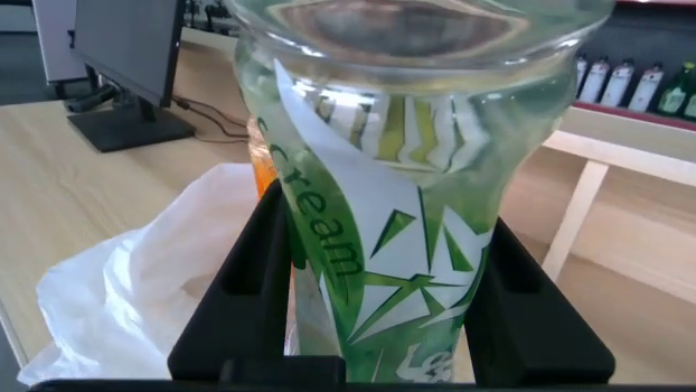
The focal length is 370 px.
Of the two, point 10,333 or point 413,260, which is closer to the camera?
point 413,260

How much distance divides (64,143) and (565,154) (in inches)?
32.58

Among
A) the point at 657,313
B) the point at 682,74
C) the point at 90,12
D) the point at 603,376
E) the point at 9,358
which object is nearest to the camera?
the point at 603,376

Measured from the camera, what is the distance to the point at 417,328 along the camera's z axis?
0.089m

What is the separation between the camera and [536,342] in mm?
69

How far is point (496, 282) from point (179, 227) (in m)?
0.316

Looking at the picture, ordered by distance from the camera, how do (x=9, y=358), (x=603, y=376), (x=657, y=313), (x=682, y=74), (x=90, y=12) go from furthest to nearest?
(x=682, y=74), (x=90, y=12), (x=657, y=313), (x=9, y=358), (x=603, y=376)

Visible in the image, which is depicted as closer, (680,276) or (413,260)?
(413,260)

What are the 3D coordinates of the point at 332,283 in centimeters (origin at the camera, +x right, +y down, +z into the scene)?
(-0.4, 2.1, 8.6)

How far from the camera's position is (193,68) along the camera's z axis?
2.886 feet

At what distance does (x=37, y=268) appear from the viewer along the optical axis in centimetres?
38.5

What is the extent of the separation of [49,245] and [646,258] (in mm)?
700

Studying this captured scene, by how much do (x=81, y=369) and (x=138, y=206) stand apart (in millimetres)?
319

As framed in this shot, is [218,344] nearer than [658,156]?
Yes

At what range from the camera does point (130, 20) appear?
642 mm

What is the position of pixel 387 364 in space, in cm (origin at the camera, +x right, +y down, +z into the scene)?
(1.0, 4.5, 9.6)

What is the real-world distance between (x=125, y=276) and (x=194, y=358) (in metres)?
0.258

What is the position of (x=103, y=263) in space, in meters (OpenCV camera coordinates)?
(-0.202, 0.056, 0.297)

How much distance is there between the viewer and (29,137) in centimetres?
69.9

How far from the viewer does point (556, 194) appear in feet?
1.528

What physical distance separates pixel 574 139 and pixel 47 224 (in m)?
0.613

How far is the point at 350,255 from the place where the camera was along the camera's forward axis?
0.261 feet

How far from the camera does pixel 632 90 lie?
153.2 cm
